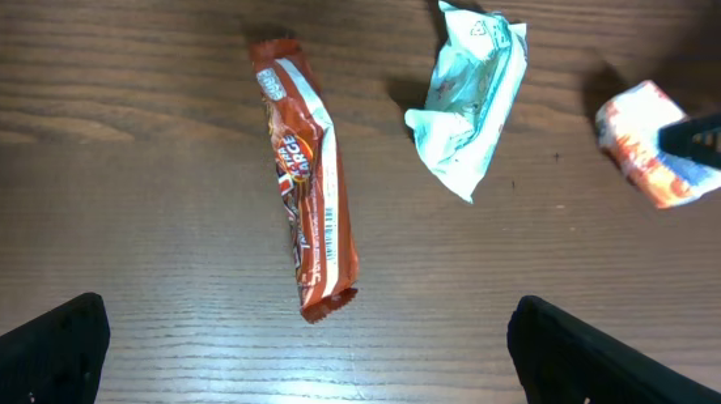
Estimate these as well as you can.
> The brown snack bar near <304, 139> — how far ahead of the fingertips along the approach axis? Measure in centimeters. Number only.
16.7
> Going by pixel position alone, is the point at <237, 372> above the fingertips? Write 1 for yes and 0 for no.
0
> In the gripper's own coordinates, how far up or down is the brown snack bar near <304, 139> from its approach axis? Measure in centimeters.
2.3 down
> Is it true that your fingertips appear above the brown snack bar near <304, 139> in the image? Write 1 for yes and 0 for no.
0
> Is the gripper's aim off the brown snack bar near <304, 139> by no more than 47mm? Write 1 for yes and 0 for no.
1
